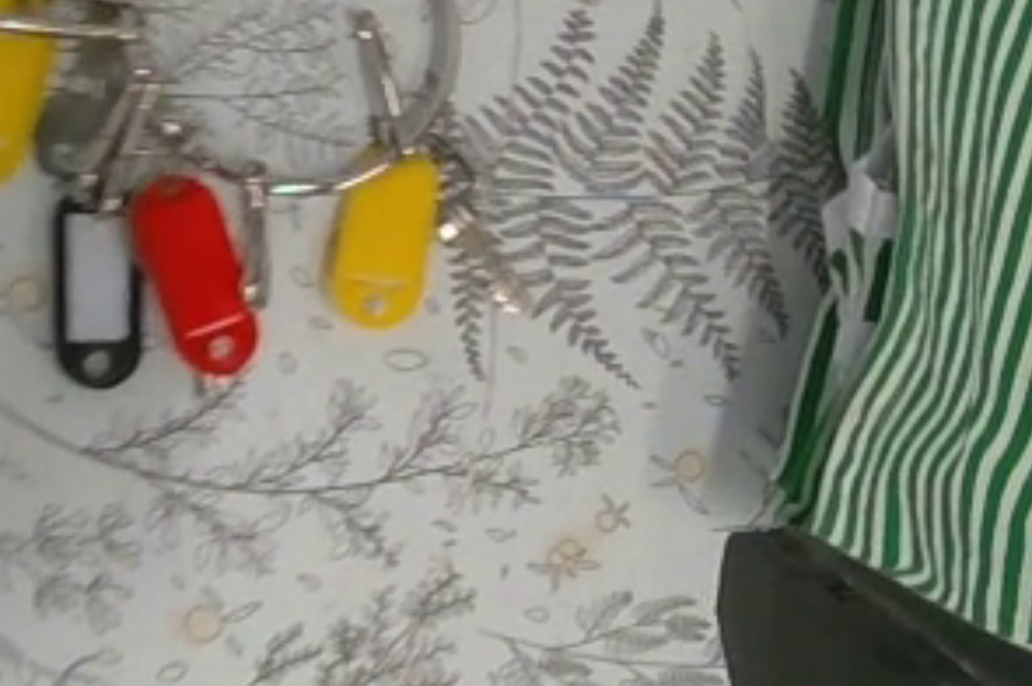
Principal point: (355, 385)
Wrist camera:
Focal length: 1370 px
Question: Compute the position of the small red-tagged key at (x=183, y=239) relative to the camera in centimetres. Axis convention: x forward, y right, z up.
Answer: (31.9, -3.9, 3.4)

